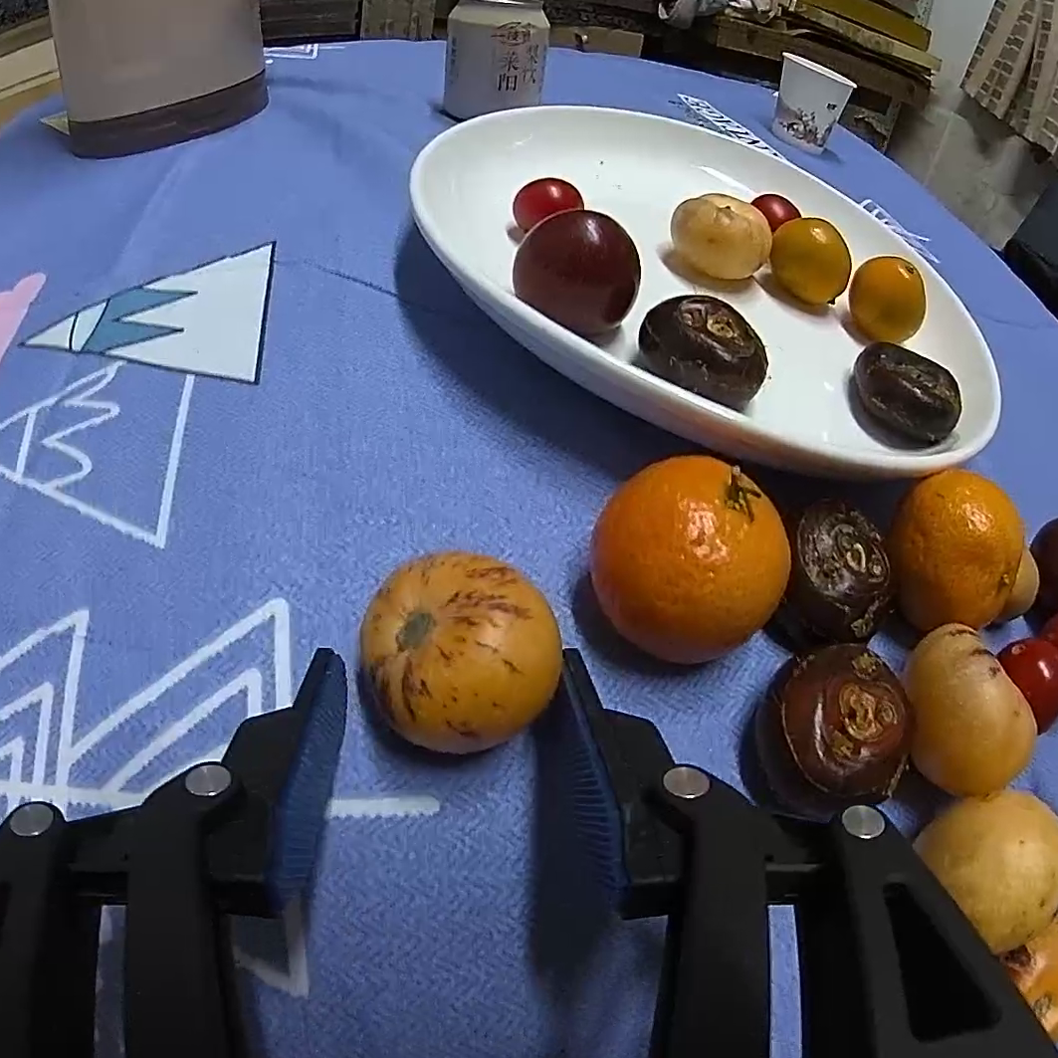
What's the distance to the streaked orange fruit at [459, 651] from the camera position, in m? The streaked orange fruit at [459, 651] sits about 0.102 m away.
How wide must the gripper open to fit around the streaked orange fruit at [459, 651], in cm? It measures about 3.6 cm.
